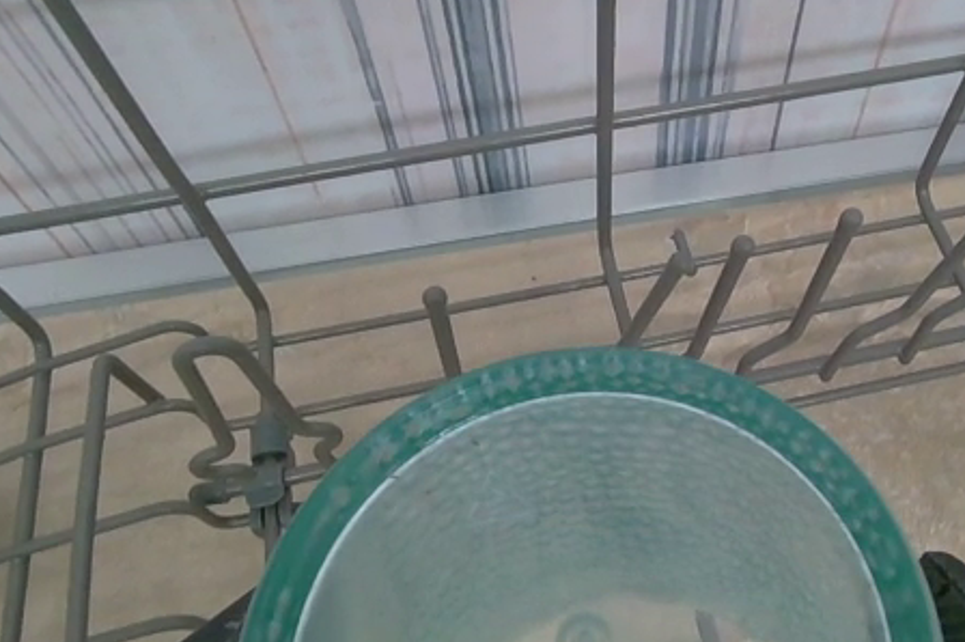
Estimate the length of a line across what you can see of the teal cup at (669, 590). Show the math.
True size: about 6.0 cm
Edges: (259, 590), (925, 590)
Size in the image = 925 - 259 = 666 px
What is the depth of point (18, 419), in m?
0.286
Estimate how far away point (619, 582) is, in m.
0.088
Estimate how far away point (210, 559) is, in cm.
26.0
